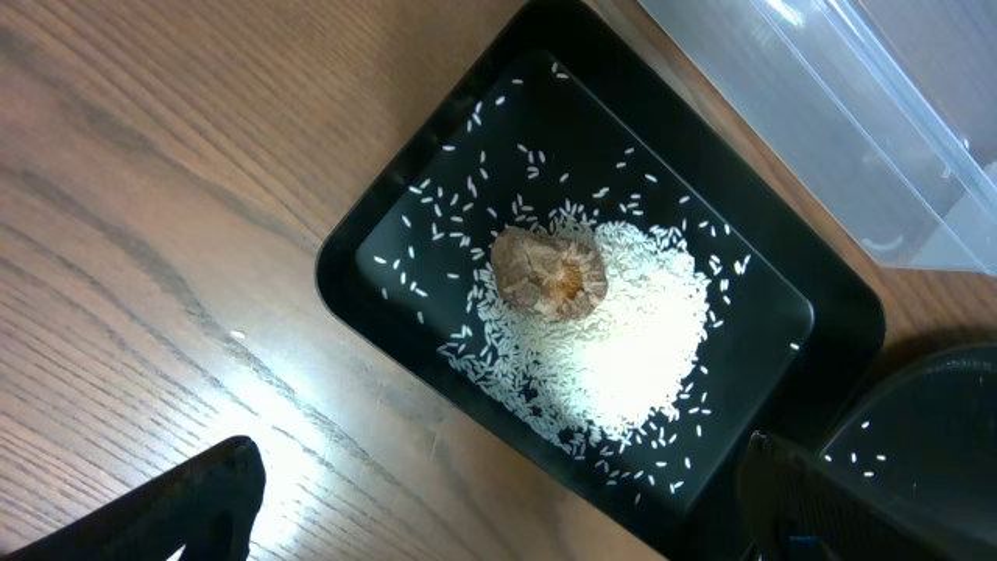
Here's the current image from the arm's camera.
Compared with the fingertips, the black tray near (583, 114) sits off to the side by 4.6 cm to the right.
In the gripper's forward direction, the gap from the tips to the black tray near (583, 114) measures 22.4 cm.
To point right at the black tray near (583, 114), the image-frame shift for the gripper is up.
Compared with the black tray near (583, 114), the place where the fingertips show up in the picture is lower.
